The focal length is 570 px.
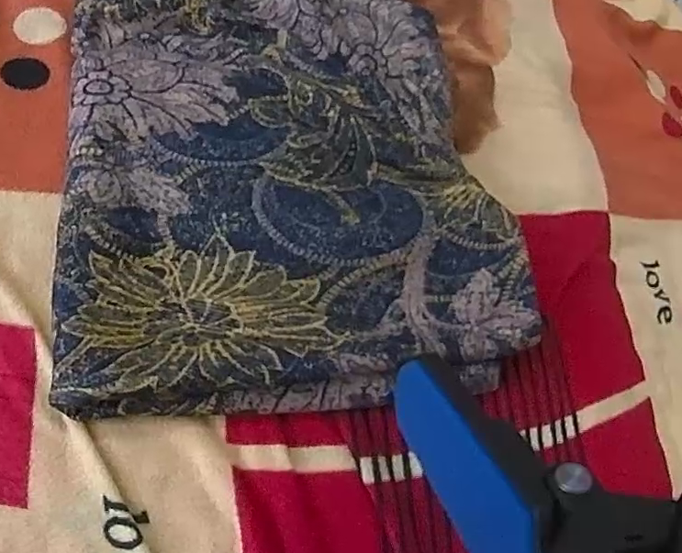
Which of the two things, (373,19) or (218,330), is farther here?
(373,19)

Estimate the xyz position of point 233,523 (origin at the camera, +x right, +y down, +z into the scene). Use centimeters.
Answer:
(-3.9, 10.7, 22.3)

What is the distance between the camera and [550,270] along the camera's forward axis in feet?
1.080

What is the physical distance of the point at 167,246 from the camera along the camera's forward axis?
0.839 feet

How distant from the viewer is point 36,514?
19.8 cm

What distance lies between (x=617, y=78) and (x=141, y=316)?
432 mm

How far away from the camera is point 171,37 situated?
1.007 ft

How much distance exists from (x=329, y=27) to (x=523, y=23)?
17.9cm

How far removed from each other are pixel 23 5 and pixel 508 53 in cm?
35.2

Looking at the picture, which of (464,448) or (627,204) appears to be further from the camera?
(627,204)

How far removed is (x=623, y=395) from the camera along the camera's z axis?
1.024ft

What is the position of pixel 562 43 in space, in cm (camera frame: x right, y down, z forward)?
(19.8, -17.9, 41.8)

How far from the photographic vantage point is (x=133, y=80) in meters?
0.278

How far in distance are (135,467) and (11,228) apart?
0.138 metres

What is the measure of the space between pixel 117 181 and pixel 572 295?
0.889ft

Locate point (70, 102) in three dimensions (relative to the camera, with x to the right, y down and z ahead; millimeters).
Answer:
(-156, -102, 288)

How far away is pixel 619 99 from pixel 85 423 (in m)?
0.460

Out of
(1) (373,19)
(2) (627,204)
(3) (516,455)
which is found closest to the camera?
(3) (516,455)

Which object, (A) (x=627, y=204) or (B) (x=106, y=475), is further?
(A) (x=627, y=204)

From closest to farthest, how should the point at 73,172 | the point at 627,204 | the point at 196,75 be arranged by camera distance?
the point at 73,172
the point at 196,75
the point at 627,204

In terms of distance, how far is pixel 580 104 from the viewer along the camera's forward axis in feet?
1.340

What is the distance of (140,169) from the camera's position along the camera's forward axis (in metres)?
0.259

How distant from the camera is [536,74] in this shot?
1.286ft
